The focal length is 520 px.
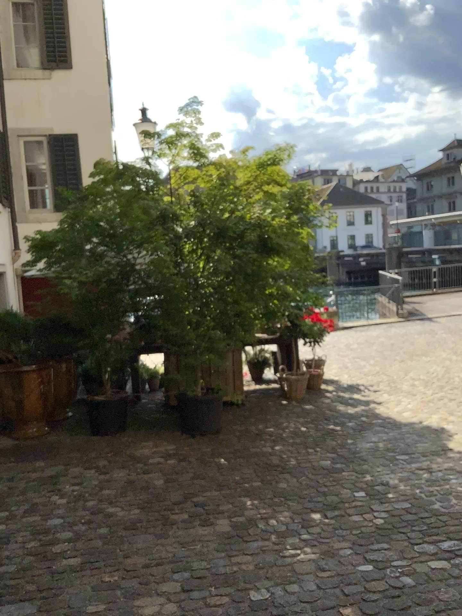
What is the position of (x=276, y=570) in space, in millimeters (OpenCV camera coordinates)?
(226, 1333, 2605)

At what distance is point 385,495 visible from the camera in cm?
346

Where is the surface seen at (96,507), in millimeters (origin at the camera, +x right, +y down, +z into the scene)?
(-912, 1354, 3469)

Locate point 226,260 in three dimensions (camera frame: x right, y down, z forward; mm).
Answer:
(-53, -426, 4754)

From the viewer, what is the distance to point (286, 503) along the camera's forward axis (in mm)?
3420

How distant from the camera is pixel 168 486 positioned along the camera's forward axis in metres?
3.80

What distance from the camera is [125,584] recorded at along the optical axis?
100.0 inches

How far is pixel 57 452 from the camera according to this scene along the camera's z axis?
4789mm

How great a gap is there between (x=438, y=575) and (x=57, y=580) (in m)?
1.88

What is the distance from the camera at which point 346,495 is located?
11.5 feet

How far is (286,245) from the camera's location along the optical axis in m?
4.97

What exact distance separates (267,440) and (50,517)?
2093 mm

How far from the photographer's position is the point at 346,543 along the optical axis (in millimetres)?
2840

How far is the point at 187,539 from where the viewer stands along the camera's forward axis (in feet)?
9.77
